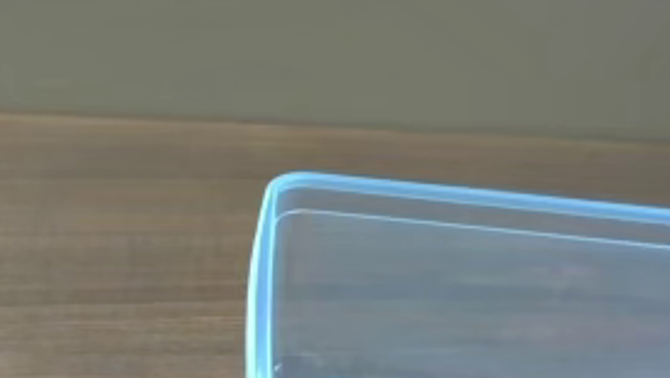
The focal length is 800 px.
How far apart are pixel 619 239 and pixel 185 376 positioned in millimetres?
205

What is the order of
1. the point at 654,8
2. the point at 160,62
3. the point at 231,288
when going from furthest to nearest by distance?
the point at 654,8 > the point at 160,62 > the point at 231,288

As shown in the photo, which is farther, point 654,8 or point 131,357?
point 654,8

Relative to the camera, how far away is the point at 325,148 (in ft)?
2.024

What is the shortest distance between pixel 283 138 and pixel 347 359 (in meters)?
0.262

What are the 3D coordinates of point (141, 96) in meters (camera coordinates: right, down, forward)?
(-0.152, -0.072, 0.608)

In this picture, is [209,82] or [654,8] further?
[654,8]

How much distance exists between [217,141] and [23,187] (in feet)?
0.511

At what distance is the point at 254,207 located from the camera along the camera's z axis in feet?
1.701

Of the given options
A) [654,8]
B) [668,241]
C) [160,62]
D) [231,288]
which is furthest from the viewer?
[654,8]

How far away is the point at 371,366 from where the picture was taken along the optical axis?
394 millimetres

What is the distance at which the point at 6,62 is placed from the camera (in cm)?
57.2

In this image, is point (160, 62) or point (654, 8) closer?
point (160, 62)

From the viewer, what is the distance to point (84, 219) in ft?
1.555

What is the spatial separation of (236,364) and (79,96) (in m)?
0.306

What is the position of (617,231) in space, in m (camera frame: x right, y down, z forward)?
(0.122, 0.019, 0.366)

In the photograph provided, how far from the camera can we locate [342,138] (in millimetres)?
636

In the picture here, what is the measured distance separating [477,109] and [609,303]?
0.315 meters

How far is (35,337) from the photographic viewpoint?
0.371m

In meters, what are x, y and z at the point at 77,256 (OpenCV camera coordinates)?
(-0.147, 0.038, 0.438)

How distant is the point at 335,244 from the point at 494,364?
0.108 meters

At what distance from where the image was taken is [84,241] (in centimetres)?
45.2

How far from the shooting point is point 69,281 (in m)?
0.416
